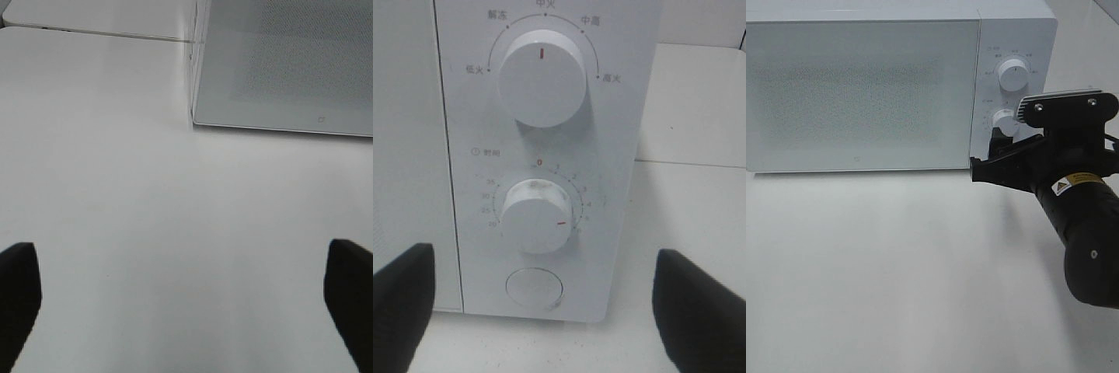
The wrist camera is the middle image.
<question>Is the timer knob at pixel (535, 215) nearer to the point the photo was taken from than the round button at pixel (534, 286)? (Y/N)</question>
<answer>Y</answer>
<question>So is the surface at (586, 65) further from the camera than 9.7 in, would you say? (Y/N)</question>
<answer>N</answer>
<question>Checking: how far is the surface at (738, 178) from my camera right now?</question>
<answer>Depth: 0.462 m.</answer>
